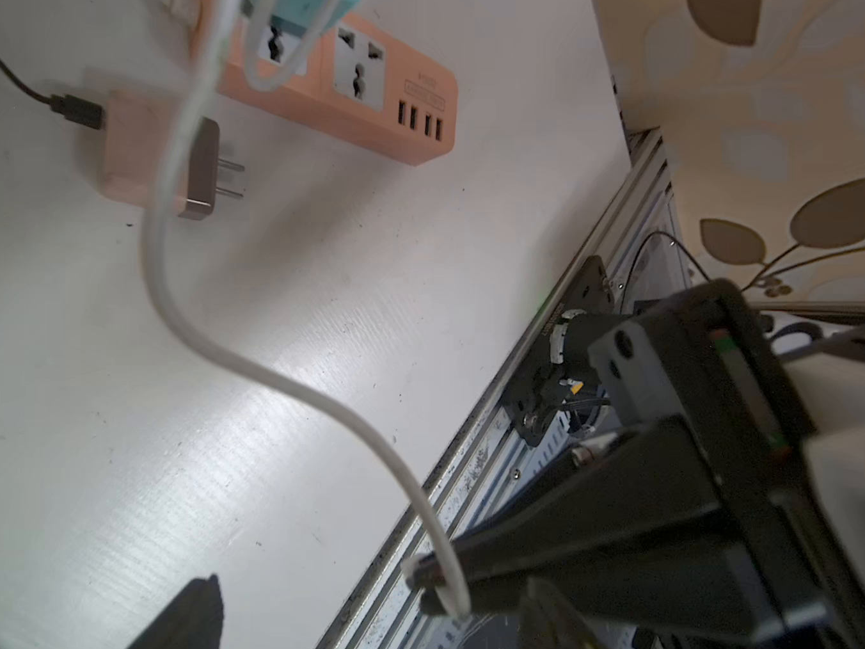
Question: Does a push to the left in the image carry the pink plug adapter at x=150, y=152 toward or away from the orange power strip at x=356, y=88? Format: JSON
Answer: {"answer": "away from"}

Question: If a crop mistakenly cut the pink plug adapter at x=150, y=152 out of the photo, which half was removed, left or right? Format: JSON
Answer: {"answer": "left"}

